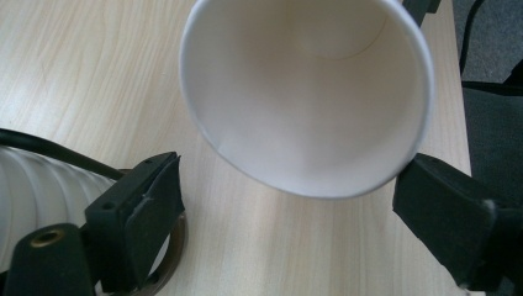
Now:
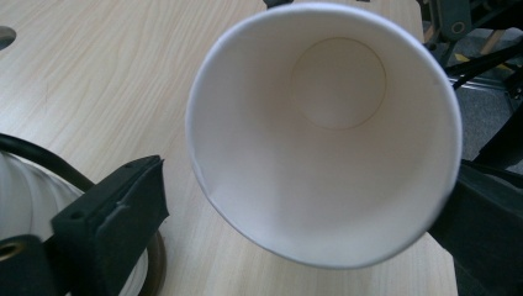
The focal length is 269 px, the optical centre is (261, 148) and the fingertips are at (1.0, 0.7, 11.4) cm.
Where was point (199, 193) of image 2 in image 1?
[209, 153]
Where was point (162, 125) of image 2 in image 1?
[162, 89]
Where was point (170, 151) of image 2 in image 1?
[174, 114]
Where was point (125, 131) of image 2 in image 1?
[126, 101]
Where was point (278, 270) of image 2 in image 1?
[293, 219]
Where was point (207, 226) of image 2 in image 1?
[221, 185]
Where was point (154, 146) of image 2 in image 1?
[158, 112]
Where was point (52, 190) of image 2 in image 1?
[53, 174]
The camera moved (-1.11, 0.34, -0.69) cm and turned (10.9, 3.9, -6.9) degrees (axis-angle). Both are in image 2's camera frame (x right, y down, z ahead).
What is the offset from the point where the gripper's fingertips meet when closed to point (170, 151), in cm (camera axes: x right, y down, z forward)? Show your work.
Same point in image 1: (174, 114)
Lens distortion: small
Corrected for the turn = (174, 114) rotated by (-10.9, -3.9, 6.9) degrees = (156, 154)
Disparity in x = 156 − 170 = -14 px
Pixels from centre = 156 − 261 = -105 px
Depth = (focal length × move right − pixels from centre × move ahead) ÷ disparity = (269 × (-1.11) − (-105) × (-0.69)) ÷ (-14) = (-298.59 − 72.45) ÷ (-14) = -371.04 ÷ (-14) = 26.5 cm
Right of the camera = (x − centre x) × depth ÷ focal length = (170 − 261) × 26.5 ÷ 269 = -9.0 cm
Down from the camera = (y − centre y) × depth ÷ focal length = (151 − 148) × 26.5 ÷ 269 = 0.3 cm
Offset = (right, down, depth) − fingertips = (-9.0, 0.3, 26.5) − (1.0, 0.7, 11.4) = (-10.0, -0.4, 15.1) cm
Between the fingers? no
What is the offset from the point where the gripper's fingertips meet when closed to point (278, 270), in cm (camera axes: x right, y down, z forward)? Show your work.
Same point in image 1: (293, 219)
Lens distortion: small
Corrected for the turn = (293, 219) rotated by (-10.9, -3.9, 6.9) degrees = (264, 279)
Disparity in x = 264 − 278 = -14 px
Pixels from centre = 264 − 261 = 3 px
Depth = (focal length × move right − pixels from centre × move ahead) ÷ disparity = (269 × (-1.11) − 3 × (-0.69)) ÷ (-14) = (-298.59 − (-2.07)) ÷ (-14) = -296.52 ÷ (-14) = 21.2 cm
Right of the camera = (x − centre x) × depth ÷ focal length = (278 − 261) × 21.2 ÷ 269 = 1.3 cm
Down from the camera = (y − centre y) × depth ÷ focal length = (270 − 148) × 21.2 ÷ 269 = 9.6 cm
Offset = (right, down, depth) − fingertips = (1.3, 9.6, 21.2) − (1.0, 0.7, 11.4) = (0.3, 8.9, 9.8) cm
Between the fingers? no
